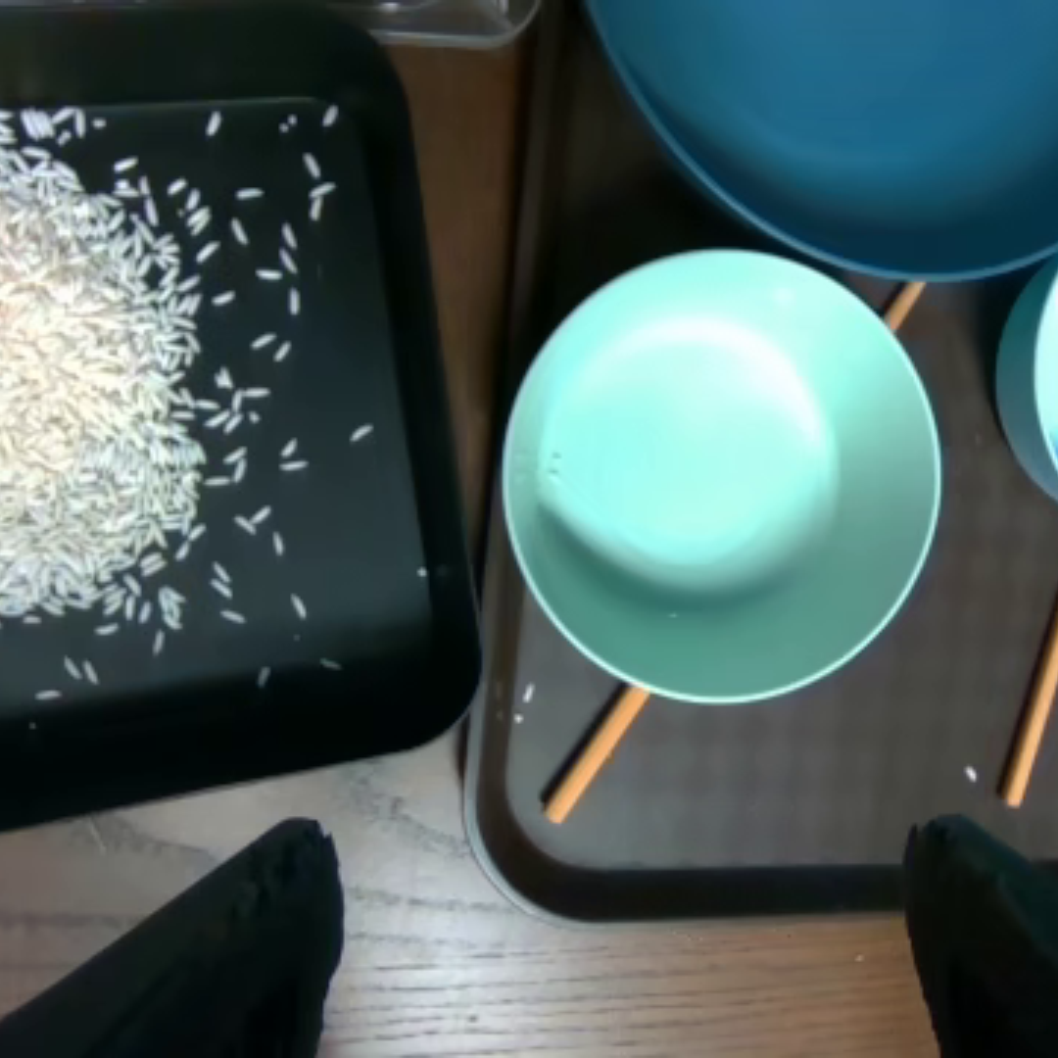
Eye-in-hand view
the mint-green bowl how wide 0.120 metres
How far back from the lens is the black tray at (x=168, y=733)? 0.269 metres, roughly.
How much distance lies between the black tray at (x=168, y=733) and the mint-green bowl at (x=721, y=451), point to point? Best guess: 0.182 metres.
